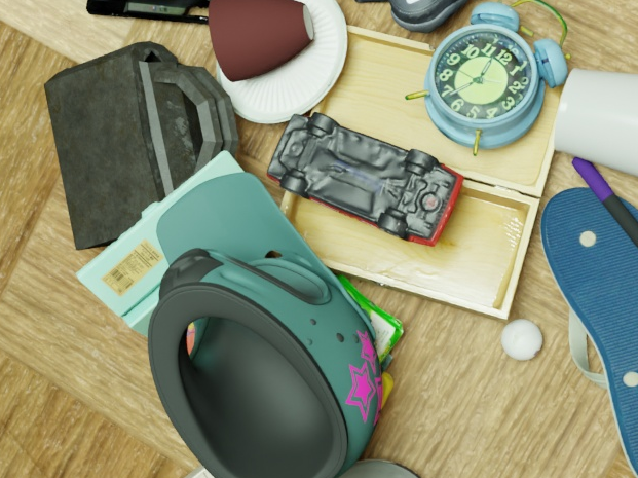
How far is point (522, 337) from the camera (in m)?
0.909
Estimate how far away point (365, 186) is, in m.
0.874
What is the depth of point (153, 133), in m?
0.933
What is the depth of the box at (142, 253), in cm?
93.9
